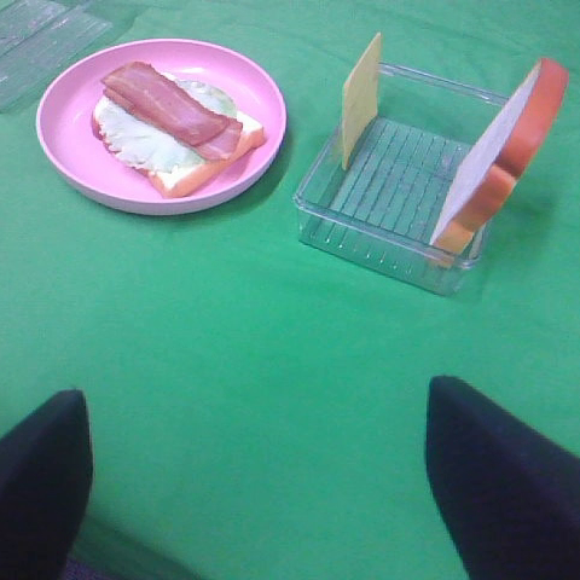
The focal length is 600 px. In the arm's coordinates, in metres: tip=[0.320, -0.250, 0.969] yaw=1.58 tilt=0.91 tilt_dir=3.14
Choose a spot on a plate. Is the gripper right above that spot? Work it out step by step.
Plate: at (69, 134)
Spot straight below the gripper: (229, 558)
Error right in the image ≈ -0.139 m
Error up in the image ≈ 0.327 m
Image right, in the arm's axes = (cos(yaw), sin(yaw)) = (cos(1.58), sin(1.58)) = (-0.009, 1.000)
Image up, in the arm's axes = (-sin(yaw), cos(yaw)) = (-1.000, -0.009)
Move = error right × image right + error up × image up = -0.139 × (-0.009, 1.000) + 0.327 × (-1.000, -0.009) = (-0.326, -0.142) m
Target = tip + move = (0.320, -0.250) + (-0.326, -0.142) = (-0.006, -0.392) m
Distance to move = √((-0.326)² + (-0.142)²) = 0.356 m
Lined up (within 0.02 m)? 0.356 ≥ 0.02, so no
